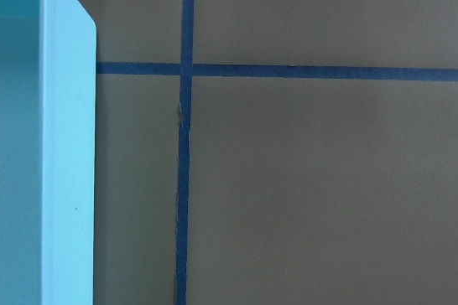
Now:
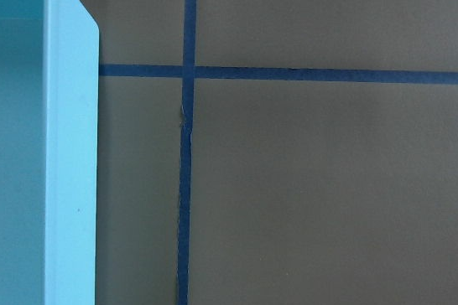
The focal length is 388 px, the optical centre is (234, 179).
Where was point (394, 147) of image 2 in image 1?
[393, 145]
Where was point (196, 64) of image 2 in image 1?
[194, 61]
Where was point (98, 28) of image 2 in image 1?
[95, 26]
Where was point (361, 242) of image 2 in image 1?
[360, 240]
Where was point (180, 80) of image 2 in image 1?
[178, 77]
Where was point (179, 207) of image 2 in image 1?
[177, 205]
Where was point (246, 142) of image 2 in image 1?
[244, 140]
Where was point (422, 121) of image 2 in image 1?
[421, 119]
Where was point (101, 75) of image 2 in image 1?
[99, 73]
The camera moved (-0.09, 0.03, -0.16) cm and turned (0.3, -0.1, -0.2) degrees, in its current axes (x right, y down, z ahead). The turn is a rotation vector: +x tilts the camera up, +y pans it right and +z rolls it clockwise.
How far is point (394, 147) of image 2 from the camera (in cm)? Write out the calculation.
Match in image 1: (393, 145)
Lens distortion: small
Corrected for the turn = (393, 145) rotated by (-0.3, 0.1, 0.2) degrees = (394, 148)
Shift in y = 148 − 147 = 1 px, too small to triangulate
Depth ≈ 33.4 cm
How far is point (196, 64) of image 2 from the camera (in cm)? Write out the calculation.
Match in image 1: (194, 61)
Lens distortion: small
Corrected for the turn = (194, 61) rotated by (-0.3, 0.1, 0.2) degrees = (195, 63)
Shift in x = 195 − 196 = -1 px, too small to triangulate
Depth ≈ 33.4 cm
